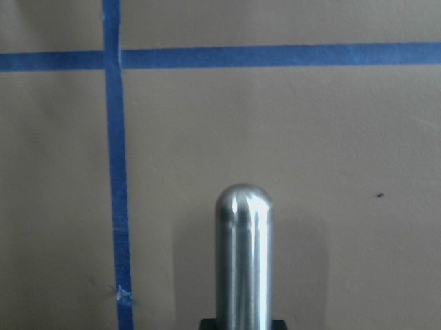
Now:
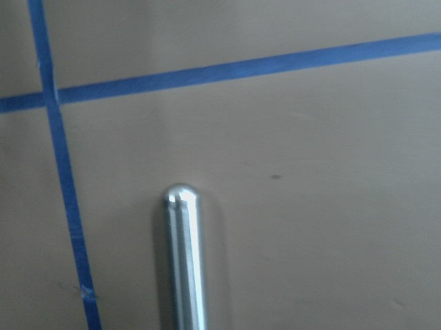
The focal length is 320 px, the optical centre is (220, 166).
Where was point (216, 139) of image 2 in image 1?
[309, 138]
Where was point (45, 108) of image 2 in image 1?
[103, 71]
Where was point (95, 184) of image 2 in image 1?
[151, 171]
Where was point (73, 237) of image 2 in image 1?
[116, 229]
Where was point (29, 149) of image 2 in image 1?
[78, 118]
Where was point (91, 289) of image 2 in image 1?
[129, 292]
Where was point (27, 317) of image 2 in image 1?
[50, 310]
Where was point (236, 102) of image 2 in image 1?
[345, 94]
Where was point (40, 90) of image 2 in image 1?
[101, 48]
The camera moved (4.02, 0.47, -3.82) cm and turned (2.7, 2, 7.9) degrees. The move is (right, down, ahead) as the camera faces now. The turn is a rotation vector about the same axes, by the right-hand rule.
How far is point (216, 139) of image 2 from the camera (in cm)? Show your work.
Match in image 1: (309, 138)
Lens distortion: small
Corrected for the turn = (309, 138) rotated by (-2.7, -2, -7.9) degrees = (293, 142)
Shift in x = 293 - 216 = 77 px
Pixels from centre = 293 - 220 = 73 px
Depth = (focal length * move right - pixels from centre * move ahead) / shift = (320 * 4.02 - 73 * (-3.82)) / 77 = (1286.4 - (-278.86)) / 77 = 1565.26 / 77 = 20.3 cm
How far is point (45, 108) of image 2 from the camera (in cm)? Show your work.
Match in image 1: (103, 71)
Lens distortion: small
Corrected for the turn = (103, 71) rotated by (-2.7, -2, -7.9) degrees = (81, 104)
Shift in x = 81 - 45 = 36 px
Pixels from centre = 81 - 220 = -139 px
Depth = (focal length * move right - pixels from centre * move ahead) / shift = (320 * 4.02 - (-139) * (-3.82)) / 36 = (1286.4 - 530.98) / 36 = 755.42 / 36 = 21.0 cm
